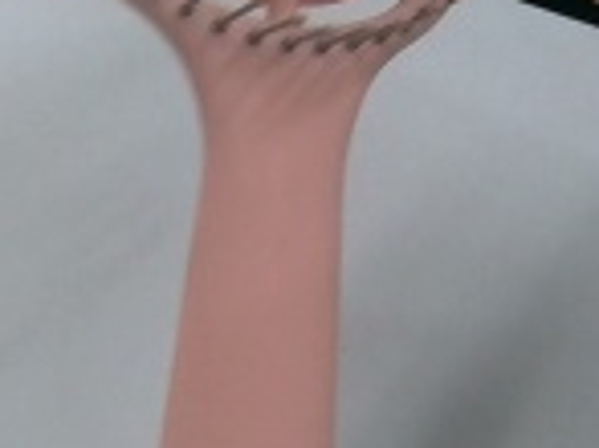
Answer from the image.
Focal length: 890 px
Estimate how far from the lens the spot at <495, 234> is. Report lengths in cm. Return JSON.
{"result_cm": 31.2}

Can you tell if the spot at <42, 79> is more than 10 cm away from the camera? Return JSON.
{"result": true}

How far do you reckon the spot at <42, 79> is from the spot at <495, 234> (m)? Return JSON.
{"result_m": 0.181}

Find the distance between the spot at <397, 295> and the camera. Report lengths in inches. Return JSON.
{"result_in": 11.0}

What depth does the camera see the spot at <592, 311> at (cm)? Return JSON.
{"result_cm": 29.0}

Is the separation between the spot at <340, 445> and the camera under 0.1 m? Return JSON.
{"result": false}

